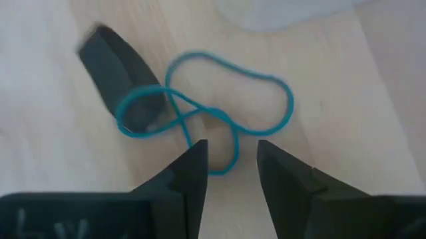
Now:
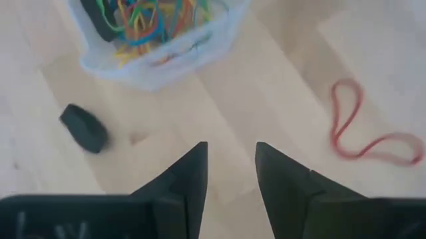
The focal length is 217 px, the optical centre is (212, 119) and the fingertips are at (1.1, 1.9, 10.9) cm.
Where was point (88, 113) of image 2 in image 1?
[130, 46]
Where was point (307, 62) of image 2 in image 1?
out of view
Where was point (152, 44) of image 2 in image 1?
out of view
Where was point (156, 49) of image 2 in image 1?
out of view
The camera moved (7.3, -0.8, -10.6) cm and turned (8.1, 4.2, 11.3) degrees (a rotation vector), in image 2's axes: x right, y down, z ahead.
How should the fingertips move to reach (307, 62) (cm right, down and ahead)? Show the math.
Match in image 1: out of view, so can't triangulate
Estimated depth ≈ 23.0 cm
Right of the camera = (x − centre x) × depth ÷ focal length = (307 − 212) × 23.0 ÷ 217 = 10.1 cm
Down from the camera = (y − centre y) × depth ÷ focal length = (62 − 119) × 23.0 ÷ 217 = -6.0 cm
From the fingertips = (right, down, depth) − fingertips = (10.1, -6.0, 23.0) − (1.1, 1.9, 10.9) = (9.0, -7.9, 12.1) cm
Between the fingers? no
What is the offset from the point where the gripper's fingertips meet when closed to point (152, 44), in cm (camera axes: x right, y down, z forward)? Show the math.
Match in image 1: out of view, so can't triangulate
Estimated depth ≈ 21.3 cm
Right of the camera = (x − centre x) × depth ÷ focal length = (152 − 212) × 21.3 ÷ 217 = -5.9 cm
Down from the camera = (y − centre y) × depth ÷ focal length = (44 − 119) × 21.3 ÷ 217 = -7.4 cm
From the fingertips = (right, down, depth) − fingertips = (-5.9, -7.4, 21.3) − (1.1, 1.9, 10.9) = (-7.0, -9.3, 10.4) cm
Between the fingers? no
